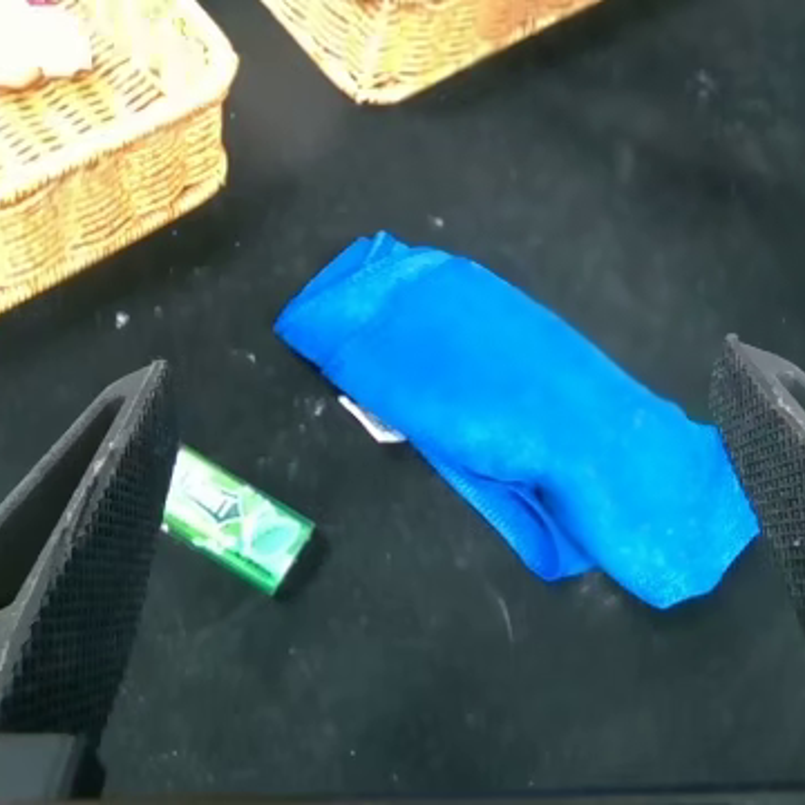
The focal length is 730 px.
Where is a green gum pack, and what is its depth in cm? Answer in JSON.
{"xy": [233, 522], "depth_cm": 26.6}
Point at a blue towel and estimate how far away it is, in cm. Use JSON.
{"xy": [535, 437], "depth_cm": 26.9}
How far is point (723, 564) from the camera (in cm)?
26.4
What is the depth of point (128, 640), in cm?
9.7
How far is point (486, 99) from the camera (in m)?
0.405
